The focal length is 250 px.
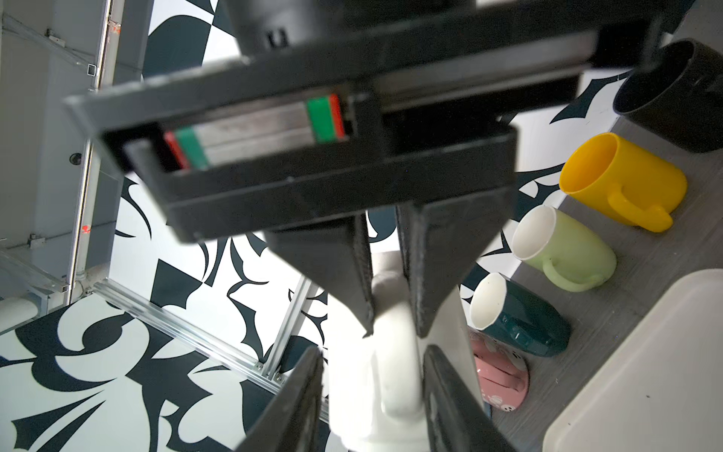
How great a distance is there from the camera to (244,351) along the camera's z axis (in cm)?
72.5

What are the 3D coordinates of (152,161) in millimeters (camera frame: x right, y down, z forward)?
(-37, -9, 43)

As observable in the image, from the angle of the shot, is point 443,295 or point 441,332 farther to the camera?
point 441,332

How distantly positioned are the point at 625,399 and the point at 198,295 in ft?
2.840

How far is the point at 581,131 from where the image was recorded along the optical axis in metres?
0.494

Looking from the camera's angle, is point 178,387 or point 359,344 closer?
point 359,344

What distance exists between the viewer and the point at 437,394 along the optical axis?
7.7 centimetres

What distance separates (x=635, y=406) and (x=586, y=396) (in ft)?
0.148

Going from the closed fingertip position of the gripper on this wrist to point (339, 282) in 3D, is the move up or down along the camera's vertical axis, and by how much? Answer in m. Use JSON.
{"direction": "up", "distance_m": 0.034}

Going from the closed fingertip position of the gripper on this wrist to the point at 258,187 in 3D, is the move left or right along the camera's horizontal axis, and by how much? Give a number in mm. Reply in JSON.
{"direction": "left", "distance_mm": 20}

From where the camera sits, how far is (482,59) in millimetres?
41

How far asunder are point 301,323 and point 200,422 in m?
0.284

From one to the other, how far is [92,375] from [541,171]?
41.70 inches

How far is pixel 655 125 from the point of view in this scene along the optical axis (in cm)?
29.2

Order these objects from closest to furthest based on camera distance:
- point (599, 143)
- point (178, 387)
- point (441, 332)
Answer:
point (441, 332) < point (599, 143) < point (178, 387)

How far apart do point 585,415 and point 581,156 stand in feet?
0.983

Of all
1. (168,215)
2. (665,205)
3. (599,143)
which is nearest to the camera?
(168,215)

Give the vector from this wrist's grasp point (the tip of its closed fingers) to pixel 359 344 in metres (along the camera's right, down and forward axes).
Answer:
(-0.004, -0.001, 0.011)

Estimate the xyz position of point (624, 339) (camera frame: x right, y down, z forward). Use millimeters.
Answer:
(289, 132, 288)

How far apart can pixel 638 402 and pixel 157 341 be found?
95.8 centimetres

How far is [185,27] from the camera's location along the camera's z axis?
21.96 inches

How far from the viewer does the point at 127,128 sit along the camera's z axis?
0.140ft

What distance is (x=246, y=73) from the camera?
0.130 feet

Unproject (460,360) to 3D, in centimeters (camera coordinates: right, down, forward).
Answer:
(3.5, 5.2, 9.8)

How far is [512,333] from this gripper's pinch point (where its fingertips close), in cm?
32.2

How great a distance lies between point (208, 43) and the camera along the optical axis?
0.557 meters

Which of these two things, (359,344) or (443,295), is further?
(359,344)
